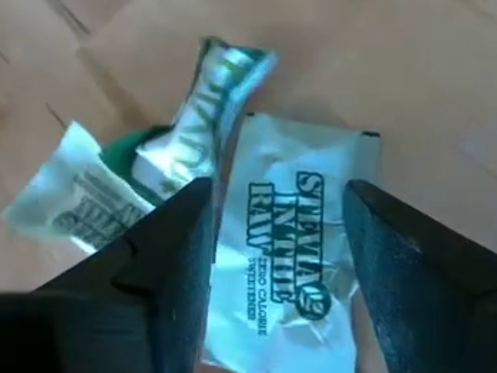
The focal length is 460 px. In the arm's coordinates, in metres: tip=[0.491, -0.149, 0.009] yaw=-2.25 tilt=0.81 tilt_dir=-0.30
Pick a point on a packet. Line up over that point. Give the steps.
Packet: at (282, 269)
Where the gripper would land: (289, 206)
Offset right in the image: about -0.001 m
Offset up in the image: about -0.014 m
Image right, in the arm's axes = (cos(yaw), sin(yaw)) = (cos(-2.25), sin(-2.25)) = (-0.628, -0.778)
Image up, in the arm's axes = (-sin(yaw), cos(yaw)) = (0.778, -0.628)
Move = offset right * image right + offset up * image up = -0.001 * (-0.628, -0.778) + (-0.014) * (0.778, -0.628) = (-0.010, 0.010) m
Goal = tip + move = (0.491, -0.149) + (-0.010, 0.010) = (0.481, -0.139) m
Length of the move = sqrt((-0.010)^2 + 0.010^2) = 0.014 m
Already lined up (within 0.02 m)? 0.014 < 0.02, so yes
